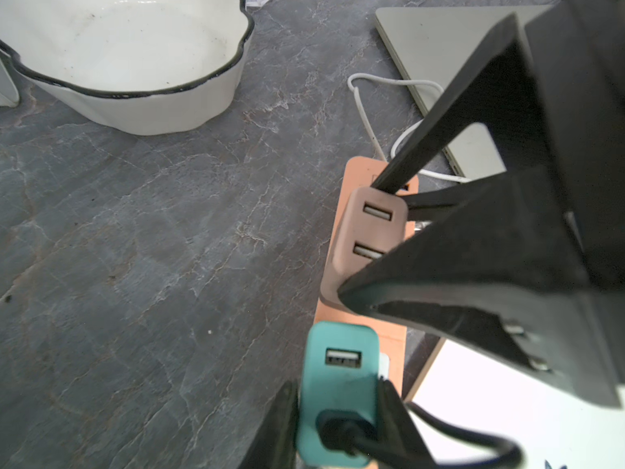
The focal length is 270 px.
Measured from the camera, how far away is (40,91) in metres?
0.196

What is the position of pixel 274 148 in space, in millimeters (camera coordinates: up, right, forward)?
(60, -28, 210)

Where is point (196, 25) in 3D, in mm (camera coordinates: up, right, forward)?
(155, -90, 226)

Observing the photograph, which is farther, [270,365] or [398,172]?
[270,365]

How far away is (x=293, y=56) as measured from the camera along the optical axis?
247 mm

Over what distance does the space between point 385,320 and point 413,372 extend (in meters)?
0.092

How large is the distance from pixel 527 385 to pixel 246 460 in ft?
0.616

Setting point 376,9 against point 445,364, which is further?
point 376,9

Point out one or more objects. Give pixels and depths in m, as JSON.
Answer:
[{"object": "orange power strip", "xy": [389, 335], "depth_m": 0.136}, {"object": "teal laptop charger", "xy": [340, 384], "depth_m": 0.088}]

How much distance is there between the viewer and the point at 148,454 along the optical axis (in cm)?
13.7

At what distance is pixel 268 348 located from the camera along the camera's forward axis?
161mm

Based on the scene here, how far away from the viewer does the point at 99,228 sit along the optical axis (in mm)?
171

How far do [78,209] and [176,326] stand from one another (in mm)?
89

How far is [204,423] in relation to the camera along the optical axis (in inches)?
5.68

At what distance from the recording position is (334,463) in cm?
7.7

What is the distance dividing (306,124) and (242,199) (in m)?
0.081

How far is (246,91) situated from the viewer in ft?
0.736

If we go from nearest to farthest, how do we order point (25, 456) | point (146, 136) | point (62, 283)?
point (25, 456) < point (62, 283) < point (146, 136)
